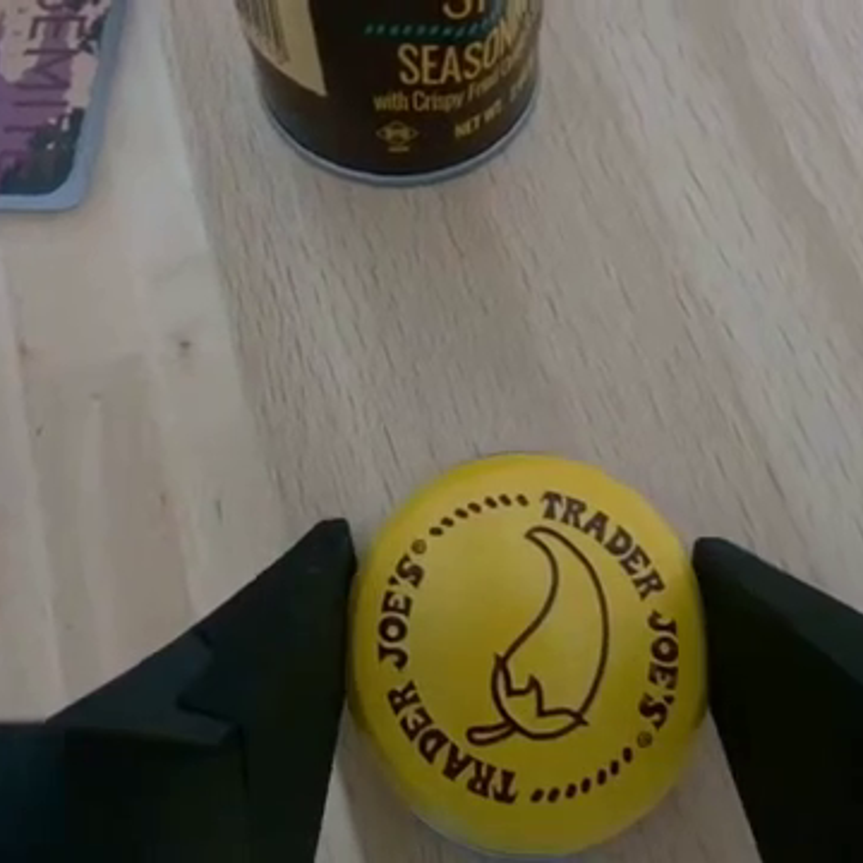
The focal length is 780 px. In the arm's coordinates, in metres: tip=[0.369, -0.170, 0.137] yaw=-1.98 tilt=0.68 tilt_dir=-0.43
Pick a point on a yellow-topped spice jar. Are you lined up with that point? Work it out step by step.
Yellow-topped spice jar: at (526, 634)
Spot straight below the gripper: (527, 569)
Offset right in the picture ≈ -0.001 m
Offset up in the picture ≈ -0.009 m
Picture right, in the arm's axes = (cos(yaw), sin(yaw)) = (cos(-1.98), sin(-1.98)) = (-0.398, -0.917)
Picture up, in the arm's axes = (-sin(yaw), cos(yaw)) = (0.917, -0.398)
Move = offset right × picture right + offset up × picture up = -0.001 × (-0.398, -0.917) + (-0.009) × (0.917, -0.398) = (-0.008, 0.004) m
Goal = tip + move = (0.369, -0.170) + (-0.008, 0.004) = (0.361, -0.166) m
Distance to move = √((-0.008)² + 0.004²) = 0.009 m
Lined up (within 0.02 m)? 0.009 < 0.02, so yes
